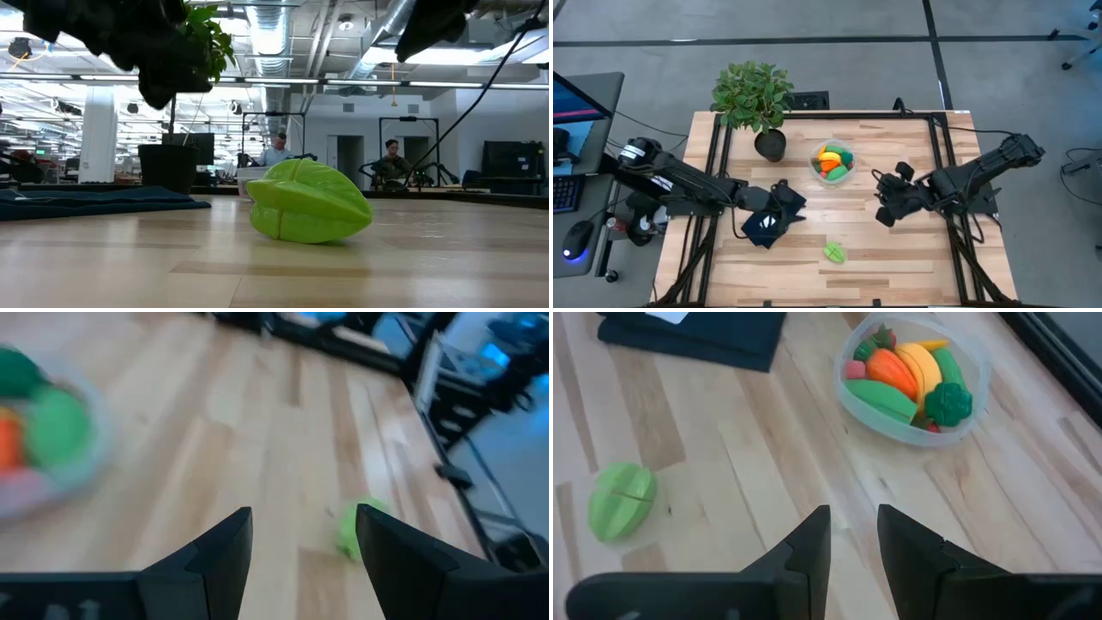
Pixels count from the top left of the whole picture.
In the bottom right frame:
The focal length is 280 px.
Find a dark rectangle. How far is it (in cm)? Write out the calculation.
Position in the image: (699, 333)
Endpoints: (606, 341), (778, 341)
Apparent size = 778 - 606 = 172 px
Actual size: about 22.2 cm
Distance = focal length * actual size / apparent size = 280 * 22.2 / 172 = 36.1 cm
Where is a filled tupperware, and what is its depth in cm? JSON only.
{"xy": [913, 378], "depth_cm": 33.1}
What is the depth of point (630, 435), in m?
0.320
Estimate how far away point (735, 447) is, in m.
0.323
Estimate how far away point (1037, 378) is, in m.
0.388
